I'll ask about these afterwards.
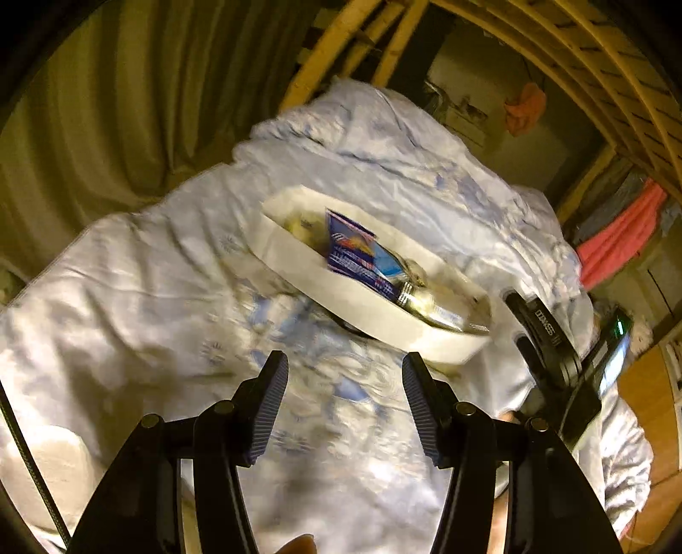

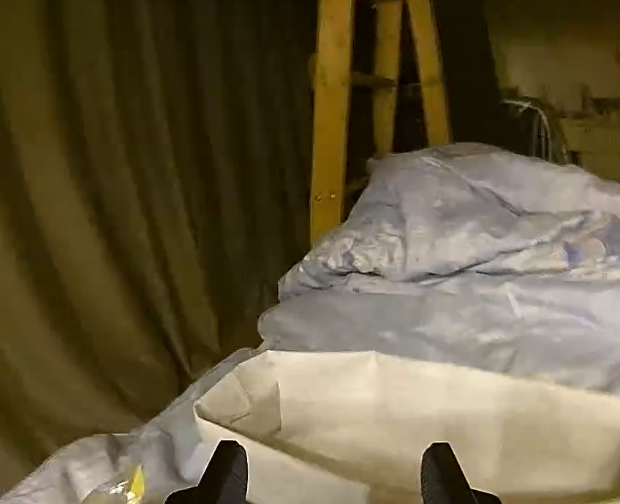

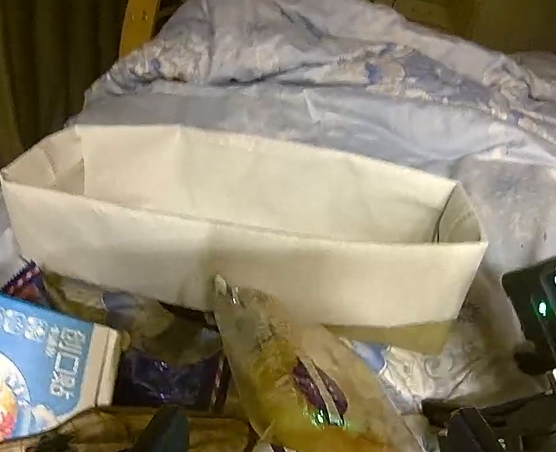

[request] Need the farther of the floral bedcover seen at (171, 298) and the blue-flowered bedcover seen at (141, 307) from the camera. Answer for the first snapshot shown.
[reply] the floral bedcover
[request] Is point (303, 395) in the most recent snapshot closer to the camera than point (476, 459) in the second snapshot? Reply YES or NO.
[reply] YES
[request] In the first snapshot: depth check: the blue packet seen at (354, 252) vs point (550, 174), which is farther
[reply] point (550, 174)
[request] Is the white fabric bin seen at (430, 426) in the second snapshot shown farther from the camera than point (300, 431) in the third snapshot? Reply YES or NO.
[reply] YES
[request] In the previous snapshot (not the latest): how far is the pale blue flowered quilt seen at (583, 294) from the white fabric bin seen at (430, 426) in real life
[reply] 27.6 centimeters
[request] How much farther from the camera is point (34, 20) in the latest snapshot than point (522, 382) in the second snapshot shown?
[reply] 79.9 centimeters
